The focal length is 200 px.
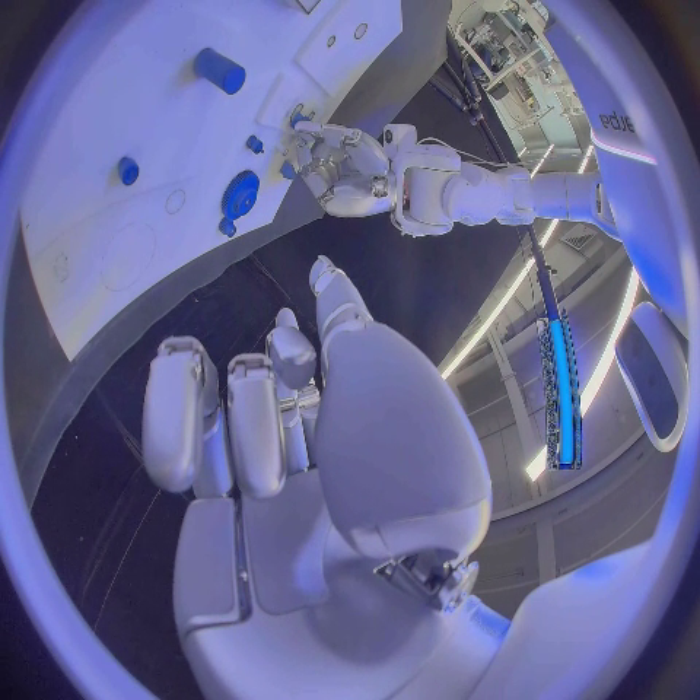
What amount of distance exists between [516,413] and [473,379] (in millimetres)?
999

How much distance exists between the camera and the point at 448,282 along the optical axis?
1125 mm

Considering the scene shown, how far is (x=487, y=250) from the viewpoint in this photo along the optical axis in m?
1.03

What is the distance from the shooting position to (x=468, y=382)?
2.71 m

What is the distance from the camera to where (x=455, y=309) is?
1.21 meters

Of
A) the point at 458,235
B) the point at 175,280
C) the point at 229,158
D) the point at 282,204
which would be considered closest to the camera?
the point at 229,158

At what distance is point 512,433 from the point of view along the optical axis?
203.8 centimetres

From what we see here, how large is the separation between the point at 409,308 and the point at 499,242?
2.500ft

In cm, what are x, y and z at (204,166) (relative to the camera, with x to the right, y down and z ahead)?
(-13.9, -14.7, 13.5)

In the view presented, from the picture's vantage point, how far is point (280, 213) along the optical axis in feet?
1.32

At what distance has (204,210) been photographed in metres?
0.18

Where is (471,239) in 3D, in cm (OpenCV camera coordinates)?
(80.3, -55.1, 100.1)

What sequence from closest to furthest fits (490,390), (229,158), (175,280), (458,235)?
(229,158), (175,280), (458,235), (490,390)

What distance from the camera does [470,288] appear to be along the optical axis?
3.763ft

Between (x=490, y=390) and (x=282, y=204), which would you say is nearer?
(x=282, y=204)

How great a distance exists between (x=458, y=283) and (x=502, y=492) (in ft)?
7.56

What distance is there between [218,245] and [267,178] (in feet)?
0.38

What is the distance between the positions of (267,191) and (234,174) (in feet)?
0.37

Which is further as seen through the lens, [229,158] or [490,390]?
[490,390]

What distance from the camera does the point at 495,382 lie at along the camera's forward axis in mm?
2391

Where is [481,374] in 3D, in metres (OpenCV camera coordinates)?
(2.152, 0.299, 2.596)

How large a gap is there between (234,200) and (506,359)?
9.942 feet
